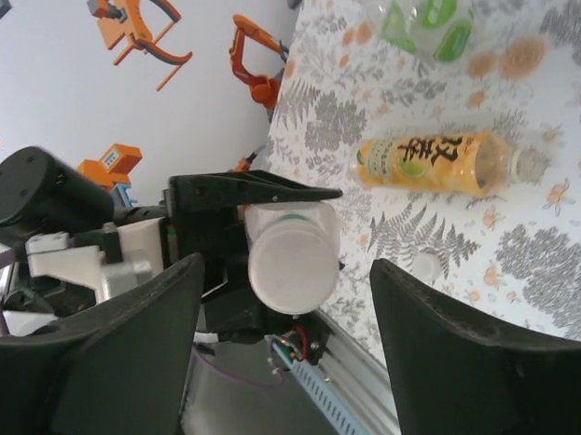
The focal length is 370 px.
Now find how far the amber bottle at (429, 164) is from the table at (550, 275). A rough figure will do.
About 6 inches
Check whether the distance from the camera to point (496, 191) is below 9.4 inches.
No
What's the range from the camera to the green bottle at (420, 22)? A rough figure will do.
About 14 inches
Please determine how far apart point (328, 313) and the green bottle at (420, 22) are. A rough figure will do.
About 16 inches
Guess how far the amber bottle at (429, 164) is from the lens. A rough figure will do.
About 14 inches
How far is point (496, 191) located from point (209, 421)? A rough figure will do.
About 33 inches
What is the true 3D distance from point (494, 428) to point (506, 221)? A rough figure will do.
About 14 inches
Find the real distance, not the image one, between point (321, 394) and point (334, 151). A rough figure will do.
About 15 inches
